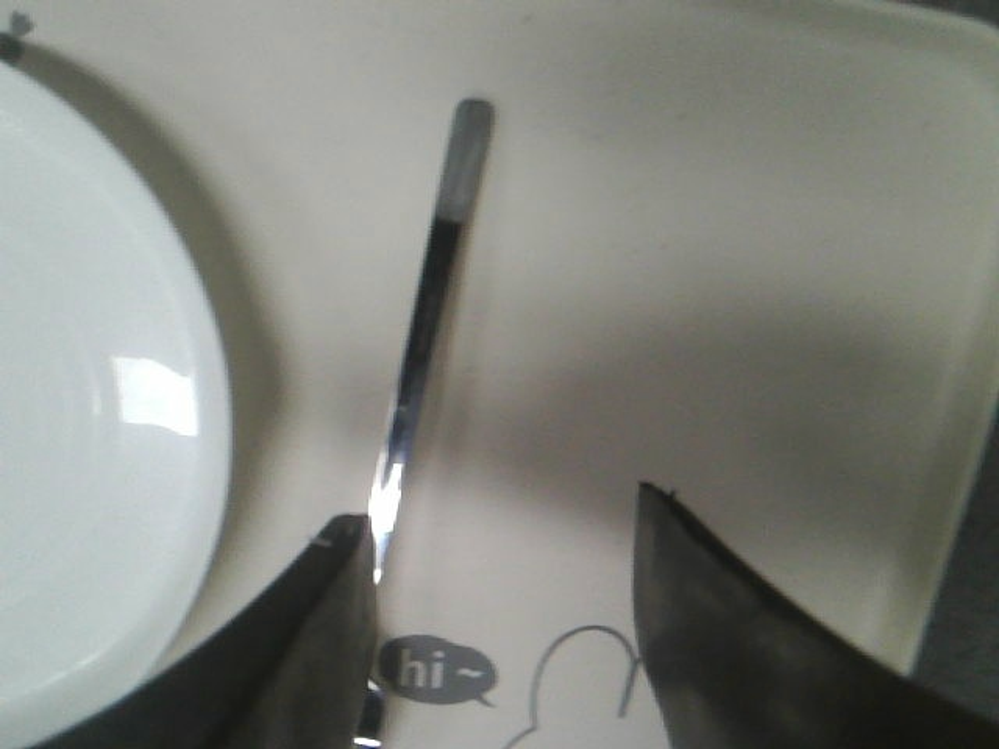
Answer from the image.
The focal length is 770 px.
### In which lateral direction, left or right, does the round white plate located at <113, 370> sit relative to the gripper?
left

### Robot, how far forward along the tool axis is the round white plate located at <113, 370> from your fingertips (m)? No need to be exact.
0.08 m

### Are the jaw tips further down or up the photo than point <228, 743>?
up

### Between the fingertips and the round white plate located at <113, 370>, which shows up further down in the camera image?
the fingertips

